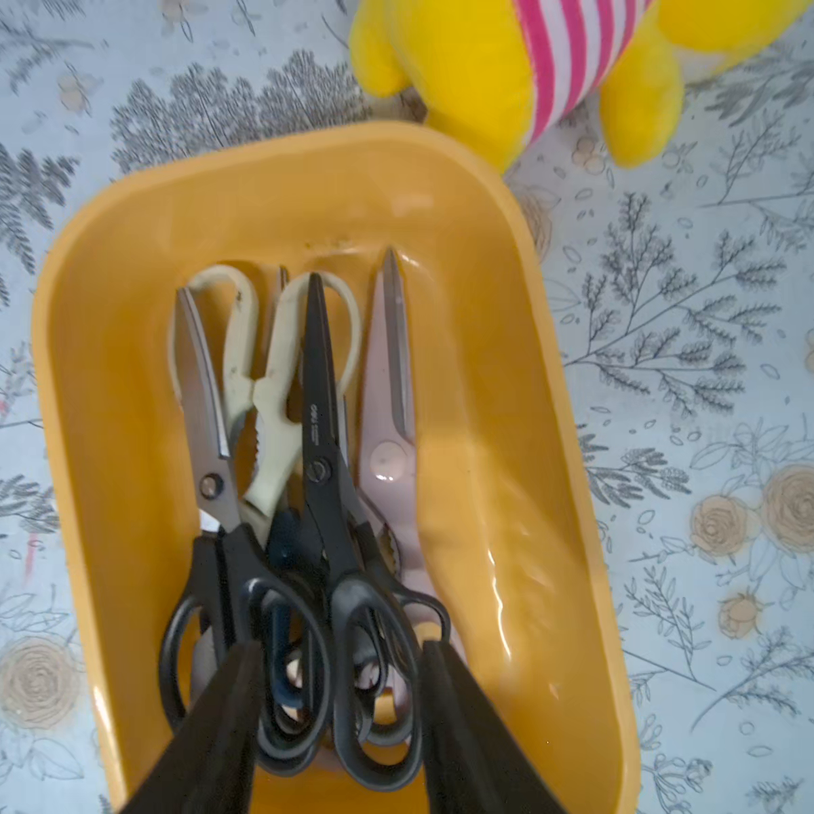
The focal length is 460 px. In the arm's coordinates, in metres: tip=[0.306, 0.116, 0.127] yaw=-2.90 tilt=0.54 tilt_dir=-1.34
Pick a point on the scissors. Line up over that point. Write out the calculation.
Scissors: at (235, 589)
Where the gripper would land: (341, 575)
Offset right in the picture ≈ -0.037 m
Offset up in the picture ≈ -0.004 m
Picture right, in the arm's axes = (cos(yaw), sin(yaw)) = (cos(-2.90), sin(-2.90)) = (-0.971, -0.239)
Picture up, in the arm's axes = (-sin(yaw), cos(yaw)) = (0.239, -0.971)
Move = offset right × picture right + offset up × picture up = -0.037 × (-0.971, -0.239) + (-0.004) × (0.239, -0.971) = (0.035, 0.013) m
Goal = tip + move = (0.306, 0.116) + (0.035, 0.013) = (0.341, 0.129) m
Length of the move = √(0.035² + 0.013²) = 0.037 m
Already lined up (within 0.02 m)? 0.037 ≥ 0.02, so no
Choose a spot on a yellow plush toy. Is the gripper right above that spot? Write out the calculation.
Yellow plush toy: at (502, 63)
Where the gripper would land: (341, 575)
Offset right in the picture ≈ 0.050 m
Offset up in the picture ≈ 0.159 m
Picture right, in the arm's axes = (cos(yaw), sin(yaw)) = (cos(-2.90), sin(-2.90)) = (-0.971, -0.239)
Picture up, in the arm's axes = (-sin(yaw), cos(yaw)) = (0.239, -0.971)
Move = offset right × picture right + offset up × picture up = 0.050 × (-0.971, -0.239) + 0.159 × (0.239, -0.971) = (-0.011, -0.166) m
Goal = tip + move = (0.306, 0.116) + (-0.011, -0.166) = (0.295, -0.050) m
Length of the move = √((-0.011)² + (-0.166)²) = 0.166 m
Lined up (within 0.02 m)? 0.166 ≥ 0.02, so no
